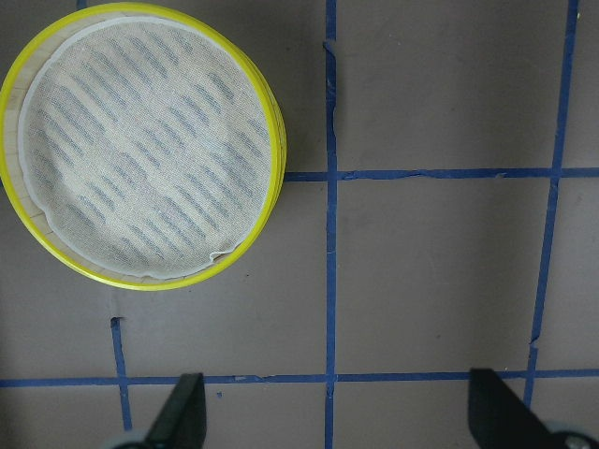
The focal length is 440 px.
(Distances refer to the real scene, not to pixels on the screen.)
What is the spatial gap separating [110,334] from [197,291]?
0.12 metres

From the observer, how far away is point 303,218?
0.47 metres

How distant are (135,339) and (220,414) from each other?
0.452 ft

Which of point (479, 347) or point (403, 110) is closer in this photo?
point (403, 110)

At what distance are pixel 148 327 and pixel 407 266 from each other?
0.30 metres

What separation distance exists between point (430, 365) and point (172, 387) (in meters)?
0.31

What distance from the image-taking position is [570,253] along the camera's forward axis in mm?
480

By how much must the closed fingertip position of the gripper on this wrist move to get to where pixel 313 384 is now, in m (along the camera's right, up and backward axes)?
(0.002, -0.133, -0.357)

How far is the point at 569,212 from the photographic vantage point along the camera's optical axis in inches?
18.47

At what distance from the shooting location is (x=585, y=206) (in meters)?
0.47

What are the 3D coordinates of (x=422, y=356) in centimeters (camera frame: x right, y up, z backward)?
(14.1, -15.5, -50.9)

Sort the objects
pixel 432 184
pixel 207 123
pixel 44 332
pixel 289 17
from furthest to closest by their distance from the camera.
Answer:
1. pixel 44 332
2. pixel 432 184
3. pixel 289 17
4. pixel 207 123

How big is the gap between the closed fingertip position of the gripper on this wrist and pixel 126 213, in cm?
28.1

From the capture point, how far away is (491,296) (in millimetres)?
491

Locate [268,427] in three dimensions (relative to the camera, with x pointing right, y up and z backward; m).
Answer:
(-0.041, -0.248, -0.530)

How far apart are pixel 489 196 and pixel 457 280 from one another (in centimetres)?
9.8

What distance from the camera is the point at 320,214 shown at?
469 millimetres

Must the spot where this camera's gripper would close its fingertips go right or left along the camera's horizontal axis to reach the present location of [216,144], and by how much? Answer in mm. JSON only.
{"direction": "left", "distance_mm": 83}

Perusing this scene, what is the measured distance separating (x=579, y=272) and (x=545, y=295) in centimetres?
4.5

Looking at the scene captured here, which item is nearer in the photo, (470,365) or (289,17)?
(289,17)

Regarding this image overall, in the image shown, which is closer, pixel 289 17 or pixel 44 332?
pixel 289 17

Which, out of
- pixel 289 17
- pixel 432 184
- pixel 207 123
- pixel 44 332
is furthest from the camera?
pixel 44 332

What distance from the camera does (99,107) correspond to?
35.7 centimetres

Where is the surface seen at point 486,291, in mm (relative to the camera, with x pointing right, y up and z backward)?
(208, -75, -490)

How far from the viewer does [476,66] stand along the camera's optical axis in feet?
1.43

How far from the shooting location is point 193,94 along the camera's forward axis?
0.36m

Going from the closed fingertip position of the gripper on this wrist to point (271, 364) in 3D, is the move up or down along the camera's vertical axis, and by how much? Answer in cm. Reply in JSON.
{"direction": "down", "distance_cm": 10.6}
